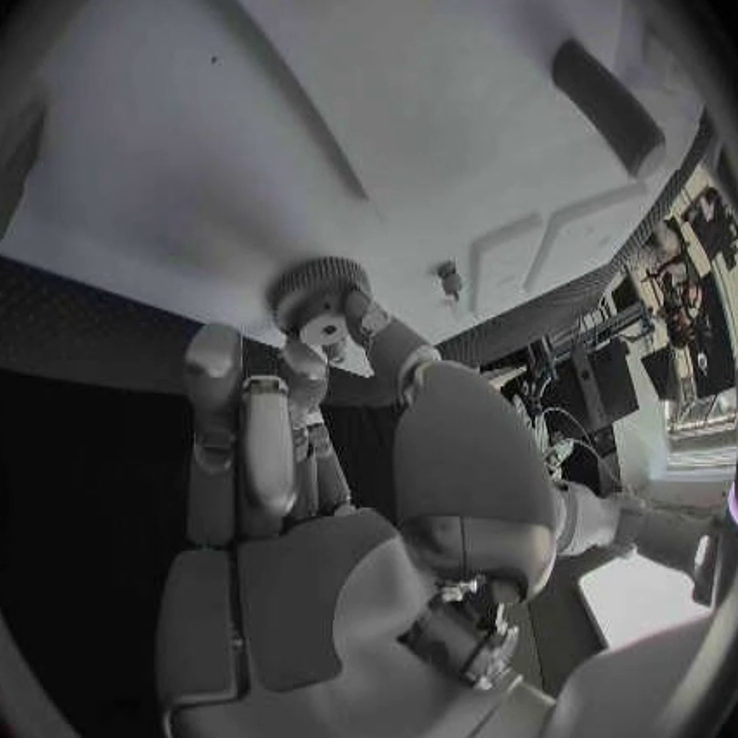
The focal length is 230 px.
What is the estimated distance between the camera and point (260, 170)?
2.52 inches

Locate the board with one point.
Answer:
(293, 118)

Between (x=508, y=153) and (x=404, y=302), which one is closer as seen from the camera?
(x=508, y=153)

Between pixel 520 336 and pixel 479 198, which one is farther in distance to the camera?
pixel 520 336

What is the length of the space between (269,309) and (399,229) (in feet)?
0.280

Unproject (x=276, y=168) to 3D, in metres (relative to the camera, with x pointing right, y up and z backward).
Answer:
(-0.031, 0.056, -0.066)

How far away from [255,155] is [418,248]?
0.096m

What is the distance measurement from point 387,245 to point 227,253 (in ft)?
0.263

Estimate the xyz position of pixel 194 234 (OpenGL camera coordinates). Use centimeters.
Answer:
(-6.9, 4.4, -7.2)

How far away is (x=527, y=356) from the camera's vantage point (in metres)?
1.291

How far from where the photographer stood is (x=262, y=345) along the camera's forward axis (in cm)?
17.5

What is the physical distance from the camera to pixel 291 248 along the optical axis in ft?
0.333

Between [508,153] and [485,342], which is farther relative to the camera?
[485,342]

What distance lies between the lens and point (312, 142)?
0.062 m

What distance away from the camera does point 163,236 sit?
65mm

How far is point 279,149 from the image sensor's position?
0.198 feet

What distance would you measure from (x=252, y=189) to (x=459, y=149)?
2.95 inches

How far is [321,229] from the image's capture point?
3.83 inches
